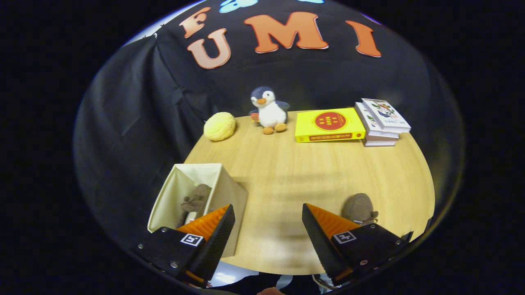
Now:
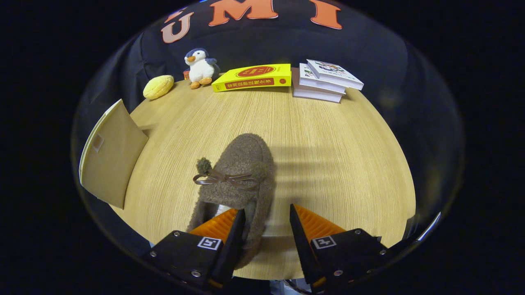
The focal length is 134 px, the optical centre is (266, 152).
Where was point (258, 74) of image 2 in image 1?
[337, 127]
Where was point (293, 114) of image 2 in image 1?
[370, 165]
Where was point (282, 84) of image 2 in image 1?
[358, 137]
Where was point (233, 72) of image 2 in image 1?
[307, 119]
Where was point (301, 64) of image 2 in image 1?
[358, 104]
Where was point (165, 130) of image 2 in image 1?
[267, 185]
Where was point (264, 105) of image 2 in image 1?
[349, 158]
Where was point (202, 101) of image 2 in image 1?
[290, 153]
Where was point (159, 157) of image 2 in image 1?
[275, 212]
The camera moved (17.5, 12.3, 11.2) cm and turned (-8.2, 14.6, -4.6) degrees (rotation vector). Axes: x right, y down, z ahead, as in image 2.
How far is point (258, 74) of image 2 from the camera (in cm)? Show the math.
Same point in image 1: (337, 127)
Lens distortion: too large to triangulate
Depth by eye ~ 34.9 cm
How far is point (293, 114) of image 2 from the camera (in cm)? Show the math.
Same point in image 1: (370, 165)
Lens distortion: too large to triangulate
Depth by eye ~ 31.0 cm
